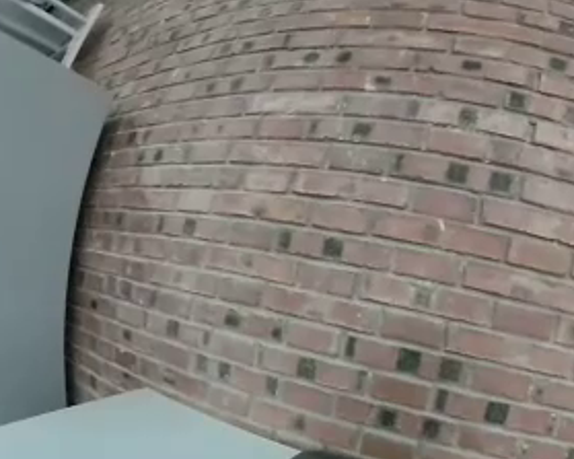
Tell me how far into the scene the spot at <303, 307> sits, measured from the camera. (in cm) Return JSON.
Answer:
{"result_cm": 60.2}
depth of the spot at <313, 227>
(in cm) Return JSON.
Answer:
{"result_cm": 62.8}
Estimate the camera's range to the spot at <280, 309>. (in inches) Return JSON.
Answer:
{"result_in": 24.6}
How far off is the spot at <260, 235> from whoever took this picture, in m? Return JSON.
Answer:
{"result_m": 0.686}
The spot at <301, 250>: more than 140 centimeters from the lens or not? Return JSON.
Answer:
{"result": false}
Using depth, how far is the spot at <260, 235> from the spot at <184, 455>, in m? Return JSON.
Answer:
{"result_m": 0.446}
